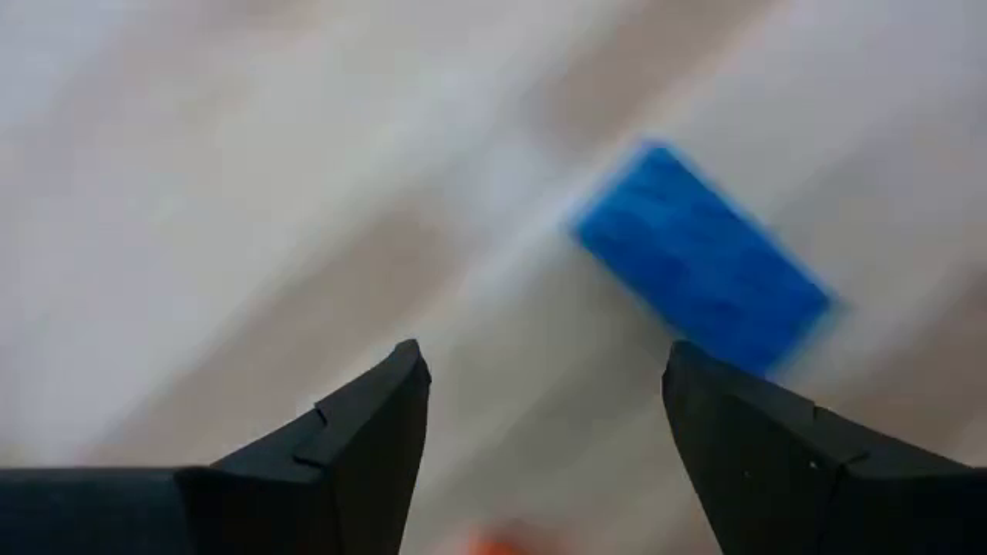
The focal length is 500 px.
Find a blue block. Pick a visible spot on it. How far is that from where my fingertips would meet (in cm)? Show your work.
Where the fingertips would meet: pixel (544, 369), depth ≈ 11.0 cm
Blue block: pixel (687, 252), depth ≈ 12.0 cm
Forward = object depth - fingertip depth = 12.0 - 11.0 = 1.0 cm
Right of the fingertips ≈ 3.5 cm
Down from the fingertips ≈ -2.6 cm
Straight-line distance = √(forward² + right² + down²) = √(1.0² + 3.5² + (-2.6)²) = 4.5 cm
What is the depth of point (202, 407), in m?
0.153
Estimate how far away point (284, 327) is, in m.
0.149
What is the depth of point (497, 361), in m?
0.145
